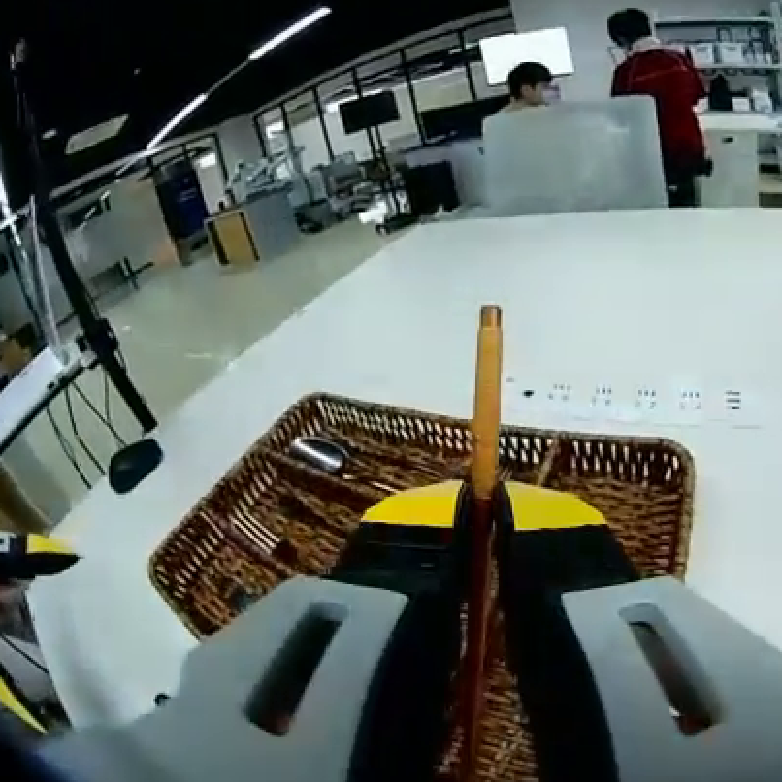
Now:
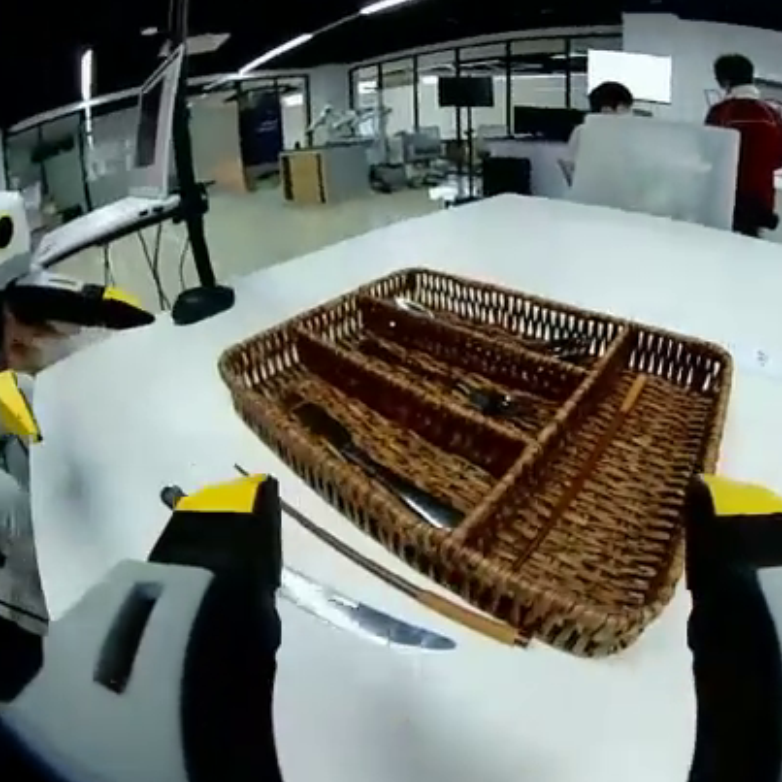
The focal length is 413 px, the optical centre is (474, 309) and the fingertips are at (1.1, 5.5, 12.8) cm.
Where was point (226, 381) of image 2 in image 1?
[162, 590]
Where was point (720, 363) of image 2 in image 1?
[679, 457]
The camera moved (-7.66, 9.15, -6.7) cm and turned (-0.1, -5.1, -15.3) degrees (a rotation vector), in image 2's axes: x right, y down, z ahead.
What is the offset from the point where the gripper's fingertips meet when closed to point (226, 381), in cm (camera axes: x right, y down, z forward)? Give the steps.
Match in image 1: (162, 590)
Lens distortion: too large to triangulate
Depth by eye ≈ 28.3 cm
Right of the camera ≈ -19.9 cm
Down from the camera ≈ 5.8 cm
From the fingertips = (right, down, depth) - fingertips = (-19.9, 5.8, 28.3) - (1.1, 5.5, 12.8) = (-21.0, 0.3, 15.5) cm
If I closed now, would that point be between the fingertips? no
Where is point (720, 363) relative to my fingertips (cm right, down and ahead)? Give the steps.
Match in image 1: (679, 457)
Lens distortion: too large to triangulate
Depth by eye ≈ 29.1 cm
Right of the camera ≈ 20.1 cm
Down from the camera ≈ 4.5 cm
From the fingertips = (right, down, depth) - fingertips = (20.1, 4.5, 29.1) - (1.1, 5.5, 12.8) = (19.0, -1.0, 16.3) cm
If I closed now, would that point be between the fingertips? no
